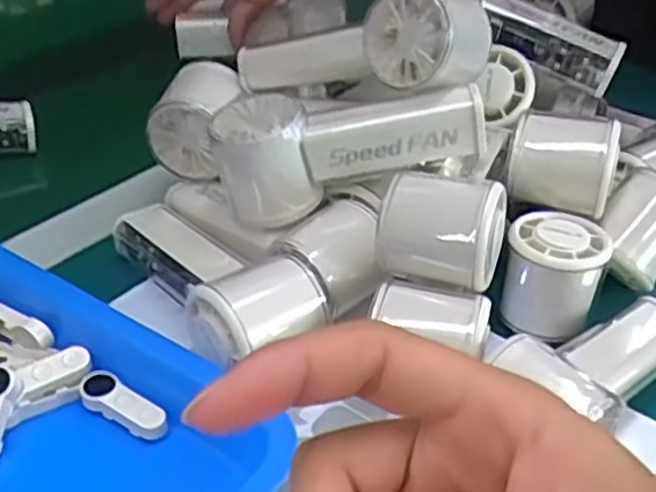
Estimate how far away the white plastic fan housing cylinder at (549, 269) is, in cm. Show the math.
Opposite edges: (555, 211), (555, 343)
Physical span: about 7.7 cm
Span in pixels = 343 - 211 = 132 px
Focal length: about 770 px
Depth = focal length * physical span / span in pixels = 770 * 7.7 / 132 = 44.9 cm
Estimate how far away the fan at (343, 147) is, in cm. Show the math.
Opposite edges: (218, 169), (484, 125)
Physical span: about 15.3 cm
Span in pixels = sqrt((484 - 218)^2 + (169 - 125)^2) = 270 px
Depth = focal length * physical span / span in pixels = 770 * 15.3 / 270 = 43.6 cm
